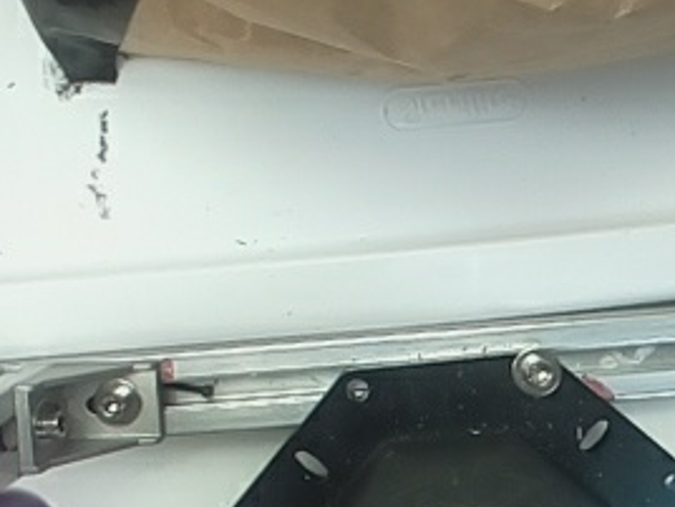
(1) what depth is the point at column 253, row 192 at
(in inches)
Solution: about 11.4 in
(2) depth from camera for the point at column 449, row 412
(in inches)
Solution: about 10.9 in
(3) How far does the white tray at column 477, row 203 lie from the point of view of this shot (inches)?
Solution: about 11.2 in
